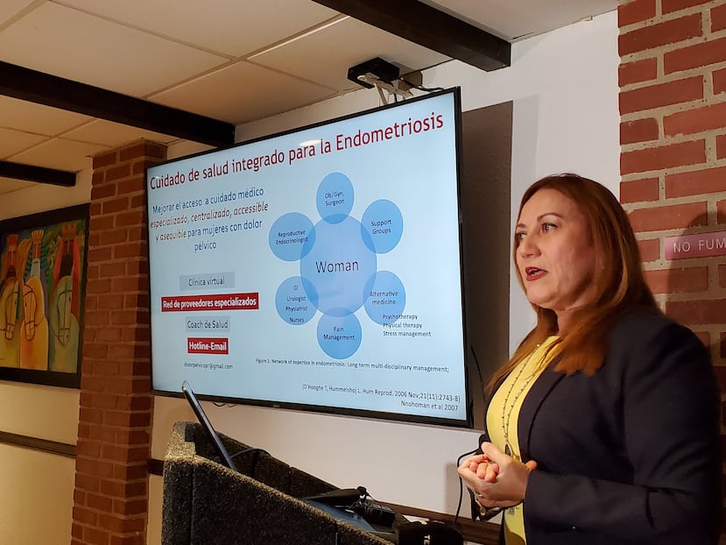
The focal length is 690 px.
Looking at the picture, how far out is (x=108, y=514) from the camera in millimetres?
3430

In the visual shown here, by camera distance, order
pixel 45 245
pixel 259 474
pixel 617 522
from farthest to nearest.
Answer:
1. pixel 45 245
2. pixel 259 474
3. pixel 617 522

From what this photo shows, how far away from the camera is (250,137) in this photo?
10.4ft

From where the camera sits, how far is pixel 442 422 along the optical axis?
2.12 m

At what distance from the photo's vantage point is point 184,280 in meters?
3.01

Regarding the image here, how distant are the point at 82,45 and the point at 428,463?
6.09ft

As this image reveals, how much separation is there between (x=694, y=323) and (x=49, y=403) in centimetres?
369

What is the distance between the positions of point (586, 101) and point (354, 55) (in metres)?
0.82

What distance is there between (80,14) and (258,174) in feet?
2.75

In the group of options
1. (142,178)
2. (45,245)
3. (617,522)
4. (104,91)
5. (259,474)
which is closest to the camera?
(617,522)

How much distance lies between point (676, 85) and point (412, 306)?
3.21 ft

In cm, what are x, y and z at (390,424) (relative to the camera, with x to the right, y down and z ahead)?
(10, 55, 249)

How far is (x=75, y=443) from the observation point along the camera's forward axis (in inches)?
153

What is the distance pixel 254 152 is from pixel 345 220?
56cm

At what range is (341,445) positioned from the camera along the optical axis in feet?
8.68

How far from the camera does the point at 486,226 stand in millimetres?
2309

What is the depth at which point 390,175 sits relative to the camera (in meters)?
2.28

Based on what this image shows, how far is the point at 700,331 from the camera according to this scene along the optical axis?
169 cm

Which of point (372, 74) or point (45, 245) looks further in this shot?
point (45, 245)

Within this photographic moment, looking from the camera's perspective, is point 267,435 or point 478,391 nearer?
point 478,391

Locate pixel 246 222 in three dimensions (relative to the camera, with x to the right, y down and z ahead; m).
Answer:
(-0.46, -0.20, 2.75)

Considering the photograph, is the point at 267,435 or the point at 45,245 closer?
the point at 267,435

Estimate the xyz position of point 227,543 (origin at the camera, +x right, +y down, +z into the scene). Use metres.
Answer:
(-0.20, 0.41, 1.04)
